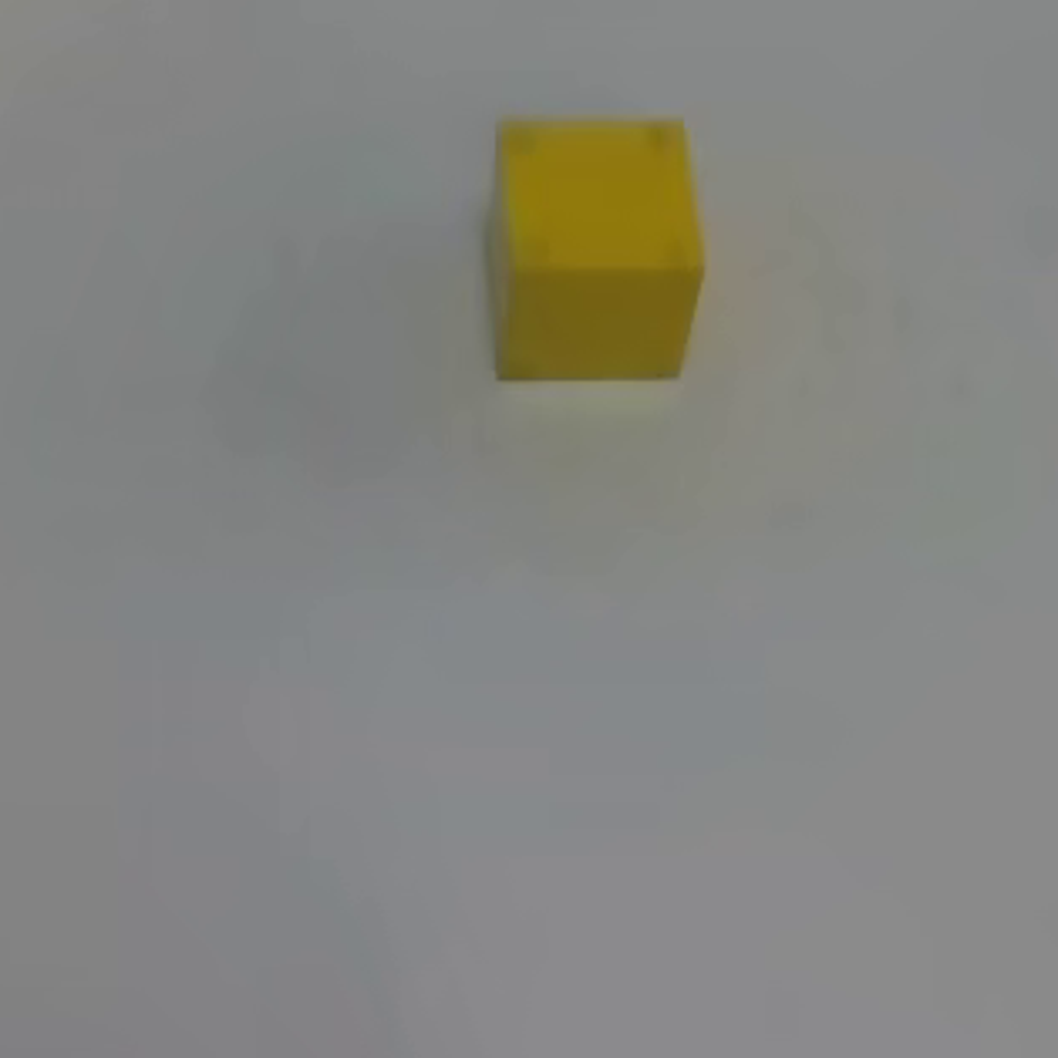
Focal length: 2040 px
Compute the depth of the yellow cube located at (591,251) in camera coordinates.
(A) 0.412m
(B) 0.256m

A

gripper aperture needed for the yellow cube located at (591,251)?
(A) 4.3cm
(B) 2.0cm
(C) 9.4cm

A

